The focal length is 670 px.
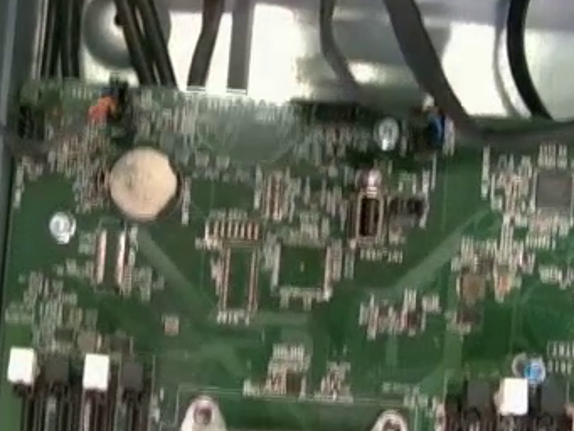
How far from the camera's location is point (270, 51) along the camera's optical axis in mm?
221

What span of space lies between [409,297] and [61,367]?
0.336ft

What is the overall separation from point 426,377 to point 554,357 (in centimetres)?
3.9

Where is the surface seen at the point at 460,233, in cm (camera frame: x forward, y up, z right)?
(20.4, -0.6, 5.2)

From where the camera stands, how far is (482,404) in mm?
181

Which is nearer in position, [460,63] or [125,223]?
[125,223]

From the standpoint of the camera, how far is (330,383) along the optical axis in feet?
0.644

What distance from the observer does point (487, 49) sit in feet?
0.737

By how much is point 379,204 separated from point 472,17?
7.8 centimetres

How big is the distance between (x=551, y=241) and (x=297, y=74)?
9.4 centimetres

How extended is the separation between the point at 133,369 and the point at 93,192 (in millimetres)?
56

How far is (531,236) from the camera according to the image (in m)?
0.206

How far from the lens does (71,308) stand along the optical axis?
0.635 feet

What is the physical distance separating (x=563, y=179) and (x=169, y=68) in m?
0.126

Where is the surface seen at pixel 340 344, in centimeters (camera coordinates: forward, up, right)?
(19.8, -3.8, 1.6)

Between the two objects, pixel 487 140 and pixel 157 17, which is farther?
pixel 157 17

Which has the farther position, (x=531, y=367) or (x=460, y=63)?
(x=460, y=63)

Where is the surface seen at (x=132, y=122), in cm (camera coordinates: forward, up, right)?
(20.1, 2.8, -4.7)

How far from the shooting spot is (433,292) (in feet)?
0.661

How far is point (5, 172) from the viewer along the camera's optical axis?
0.193m

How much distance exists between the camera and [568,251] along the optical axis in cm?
20.6
